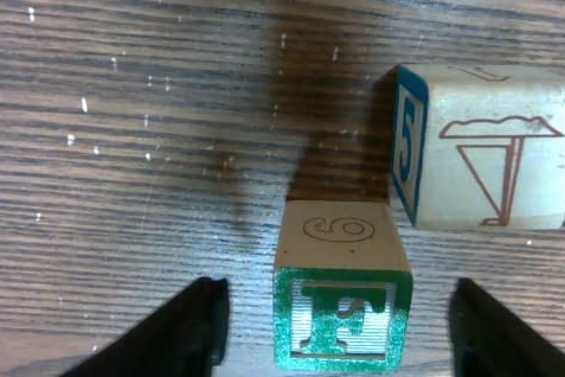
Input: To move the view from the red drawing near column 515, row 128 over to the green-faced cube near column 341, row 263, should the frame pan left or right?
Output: left
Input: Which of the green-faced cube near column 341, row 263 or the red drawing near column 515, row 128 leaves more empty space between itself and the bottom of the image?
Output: the red drawing
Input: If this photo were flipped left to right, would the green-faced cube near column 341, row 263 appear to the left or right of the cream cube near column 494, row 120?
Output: right
